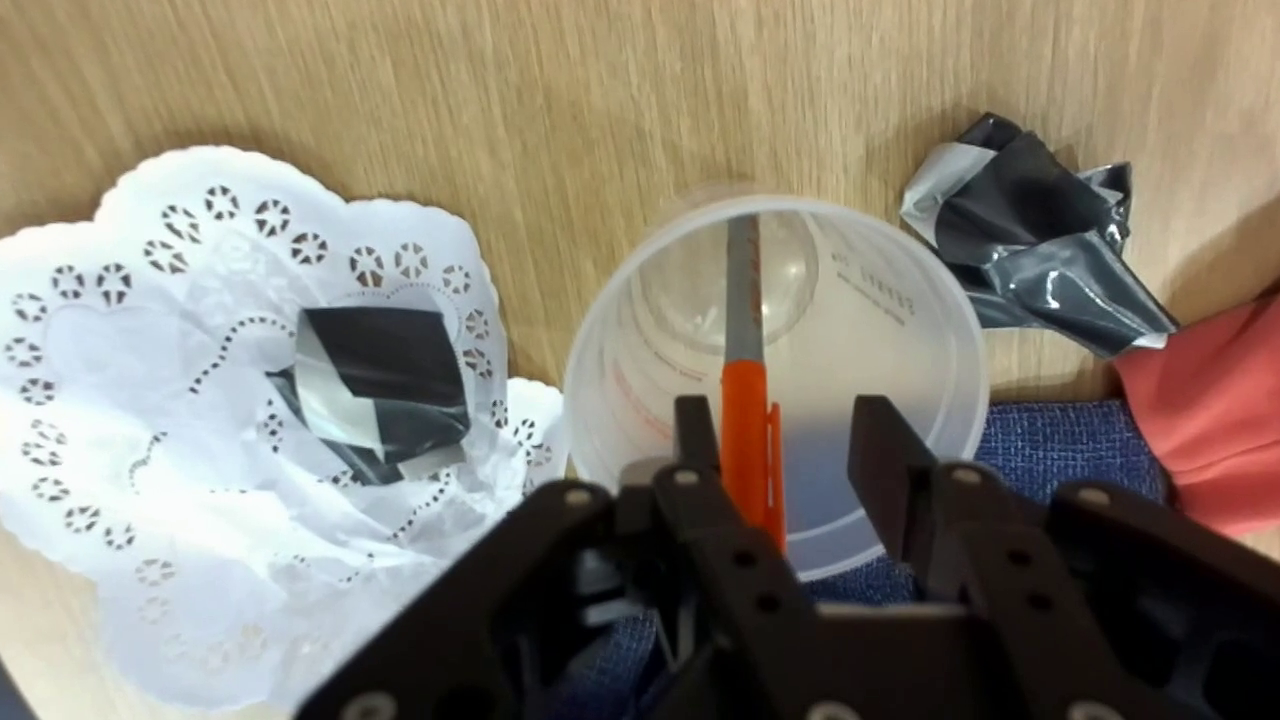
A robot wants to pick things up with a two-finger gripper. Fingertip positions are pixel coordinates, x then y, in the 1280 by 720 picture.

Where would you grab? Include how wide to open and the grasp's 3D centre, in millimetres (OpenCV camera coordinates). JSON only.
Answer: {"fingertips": [[289, 374], [538, 397]], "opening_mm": 86, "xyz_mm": [-80, 8, 255]}

